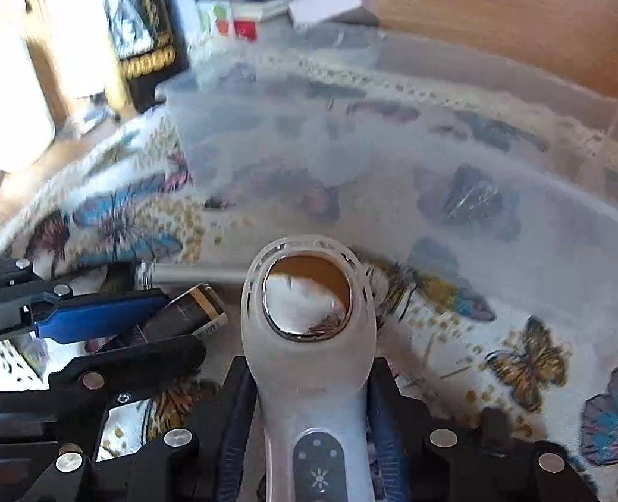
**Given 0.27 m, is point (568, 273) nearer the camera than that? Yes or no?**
yes

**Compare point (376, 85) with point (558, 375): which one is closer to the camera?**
point (558, 375)

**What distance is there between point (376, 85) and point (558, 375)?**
0.279 m

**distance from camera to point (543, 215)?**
0.112 m

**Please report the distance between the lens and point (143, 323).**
0.137 m

